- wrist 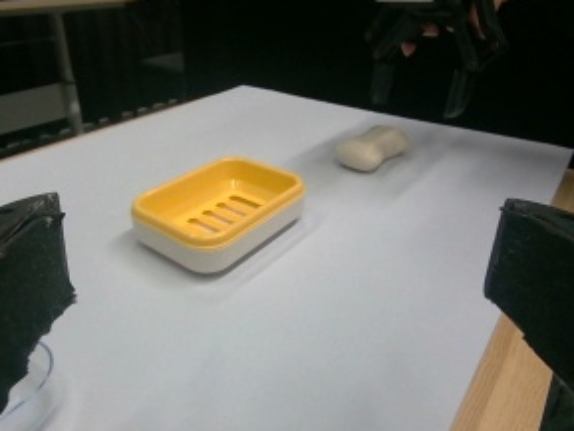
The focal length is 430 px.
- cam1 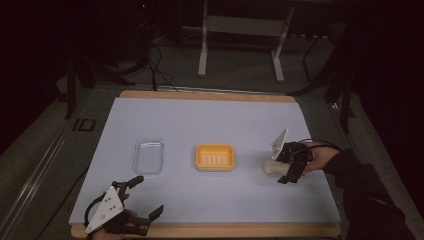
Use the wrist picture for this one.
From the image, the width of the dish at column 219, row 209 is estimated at 137 mm.
